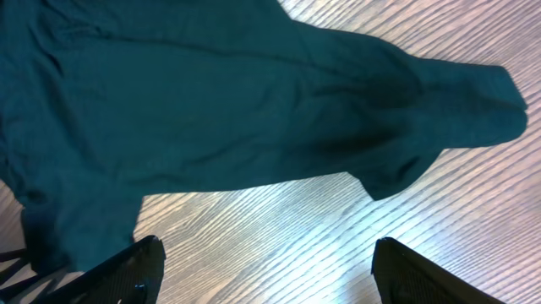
Checking: how far is the point at (101, 104) from my camera right now? I need it in m. Number only.
0.327
Is the point at (438, 116) set back farther from the camera than the point at (121, 179)? Return a boolean.
False
Could you estimate how far the point at (232, 168) is from the camera? I need it in m. Number only.
0.321
Tell me the distance from the viewpoint to the point at (150, 12). I need it in m. Number only.
0.302
Is the gap between the camera and the point at (426, 58) smaller than 0.1 metres? Return a boolean.
False
For this image, determine the depth of the point at (281, 121). I need it in m. Number only.
0.305
how far between the point at (121, 179) and the point at (101, 104)
I need it in m. Number only.
0.094
Say how far the point at (426, 58) is from the point at (281, 121). I need it in m. Number only.
0.160
